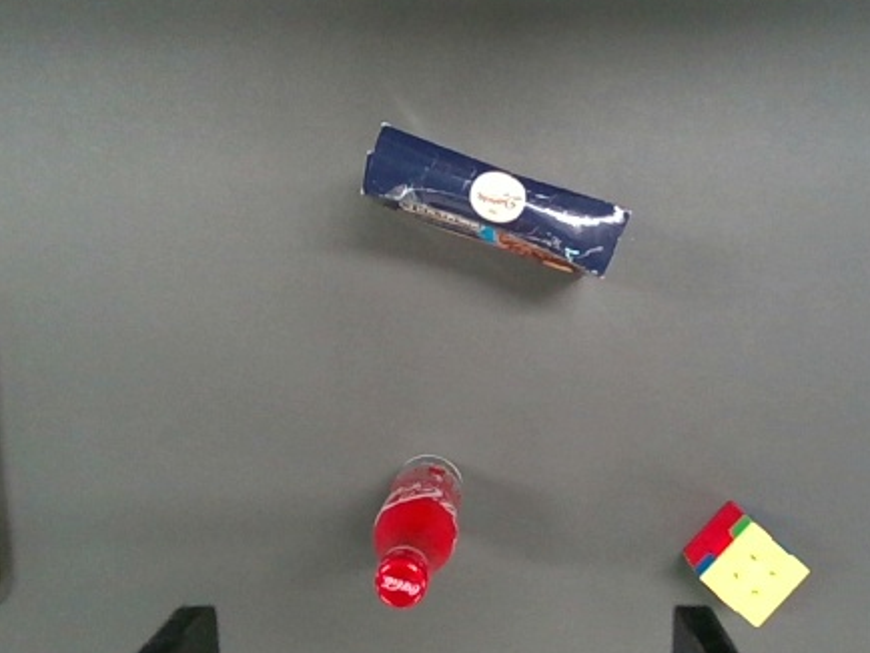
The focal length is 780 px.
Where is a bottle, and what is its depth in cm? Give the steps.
Location: (417, 523)
Endpoints: (373, 527), (455, 535)
Size in pixels = √((455 − 373)² + (535 − 527)²) = 82 px
Physical size ≈ 5.1 cm
Depth = focal length × physical size ÷ size in pixels = 780 × 5.1 ÷ 82 = 48.5 cm
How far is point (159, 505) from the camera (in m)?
0.596
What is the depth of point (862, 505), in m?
0.597
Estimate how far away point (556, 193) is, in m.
0.450
